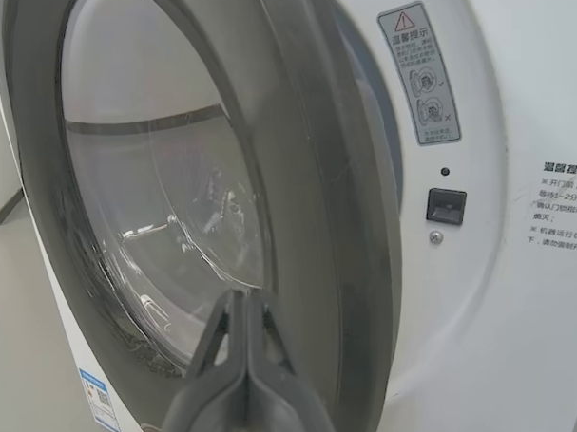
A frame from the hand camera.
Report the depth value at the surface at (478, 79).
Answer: Looking through the camera, the surface at (478, 79) is about 25.8 centimetres away.
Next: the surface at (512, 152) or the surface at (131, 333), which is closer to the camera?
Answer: Depth-wise, of the surface at (512, 152) and the surface at (131, 333), the nearer is the surface at (512, 152).
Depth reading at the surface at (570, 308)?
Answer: The camera is separated from the surface at (570, 308) by 26.4 centimetres.
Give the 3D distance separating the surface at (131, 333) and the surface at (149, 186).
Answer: The straight-line distance between the surface at (131, 333) and the surface at (149, 186) is 14.8 centimetres.
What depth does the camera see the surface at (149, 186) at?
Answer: The depth at the surface at (149, 186) is 44.0 centimetres.
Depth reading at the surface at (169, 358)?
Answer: The surface at (169, 358) lies at roughly 42.2 centimetres from the camera.
